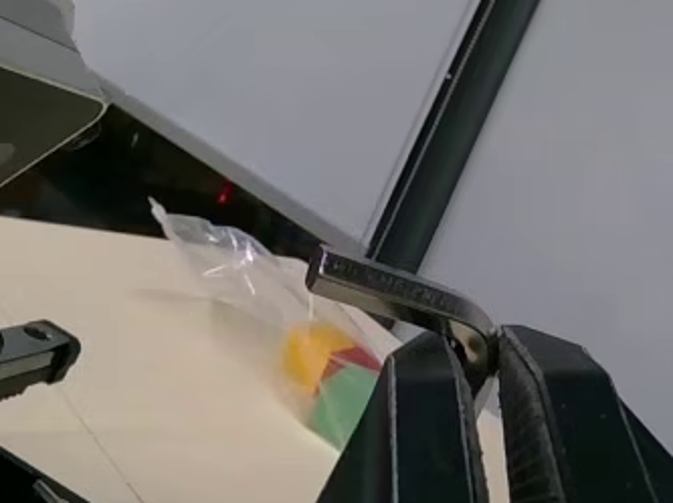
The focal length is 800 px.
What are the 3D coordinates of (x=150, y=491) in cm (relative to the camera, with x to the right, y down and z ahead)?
(-9.2, 11.9, 38.9)

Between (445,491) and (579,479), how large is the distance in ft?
0.037

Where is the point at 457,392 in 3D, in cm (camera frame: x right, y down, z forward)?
(1.2, 1.4, 7.5)

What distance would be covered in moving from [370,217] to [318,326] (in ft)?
1.201

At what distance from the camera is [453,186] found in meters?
0.869

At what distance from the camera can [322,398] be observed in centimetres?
50.7

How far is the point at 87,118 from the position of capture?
0.421ft

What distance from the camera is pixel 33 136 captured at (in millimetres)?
126

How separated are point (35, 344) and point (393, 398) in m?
0.106

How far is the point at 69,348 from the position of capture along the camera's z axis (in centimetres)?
17.1

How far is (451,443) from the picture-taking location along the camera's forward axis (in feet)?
0.223

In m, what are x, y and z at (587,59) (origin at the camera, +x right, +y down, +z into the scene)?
(0.249, -0.189, 0.794)

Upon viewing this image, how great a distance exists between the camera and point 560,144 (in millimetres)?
806

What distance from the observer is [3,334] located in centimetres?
15.2

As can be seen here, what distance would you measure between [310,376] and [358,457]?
1.500 ft

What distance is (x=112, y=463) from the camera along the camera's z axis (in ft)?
1.309
